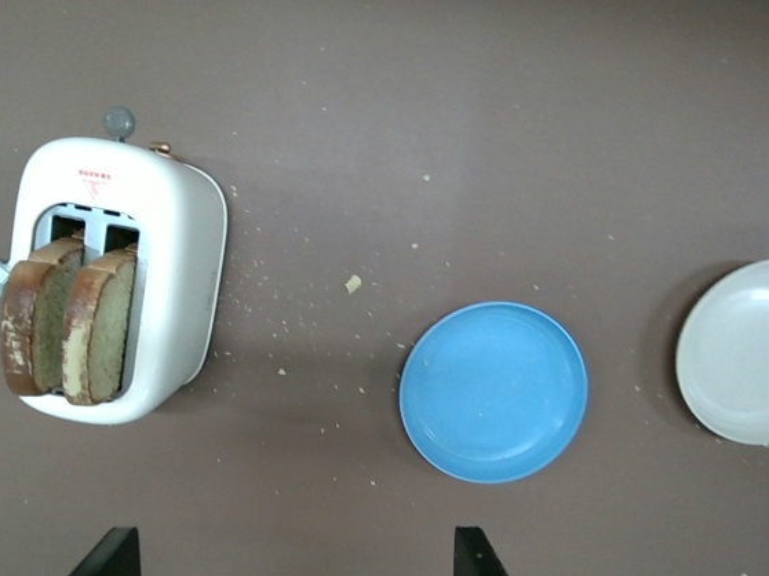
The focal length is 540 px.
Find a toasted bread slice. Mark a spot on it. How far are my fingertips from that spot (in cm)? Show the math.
Where the fingertips would meet: pixel (299, 538), depth ~ 16.4 cm
Toasted bread slice: pixel (99, 302), depth ~ 34.9 cm
Forward = object depth - fingertip depth = 34.9 - 16.4 = 18.5 cm
Right of the fingertips ~ -14.2 cm
Down from the fingertips ~ -8.4 cm
Distance = sqrt(forward**2 + right**2 + down**2) = sqrt(18.5**2 + (-14.2)**2 + (-8.4)**2) = 24.8 cm
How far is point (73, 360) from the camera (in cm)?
34.6
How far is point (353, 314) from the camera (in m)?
0.57
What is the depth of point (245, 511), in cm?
61.6
